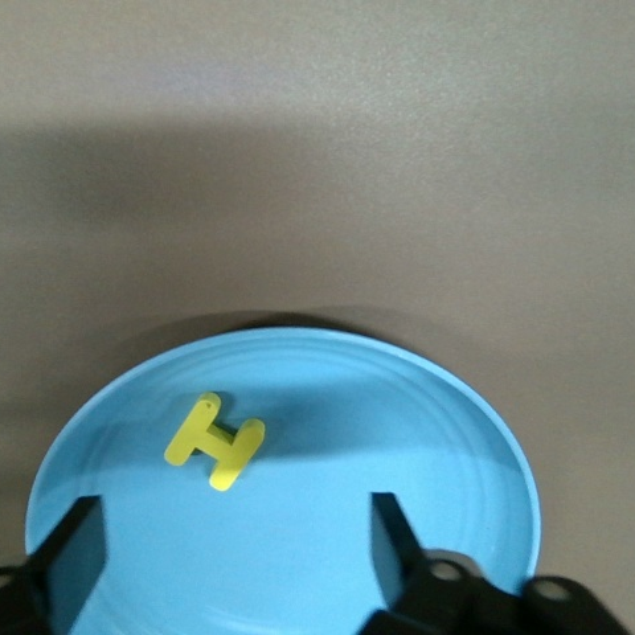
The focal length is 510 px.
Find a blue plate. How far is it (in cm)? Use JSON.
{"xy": [266, 554], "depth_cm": 22.1}
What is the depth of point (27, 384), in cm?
19.8
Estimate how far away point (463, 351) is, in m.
0.196
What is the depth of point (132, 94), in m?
0.165
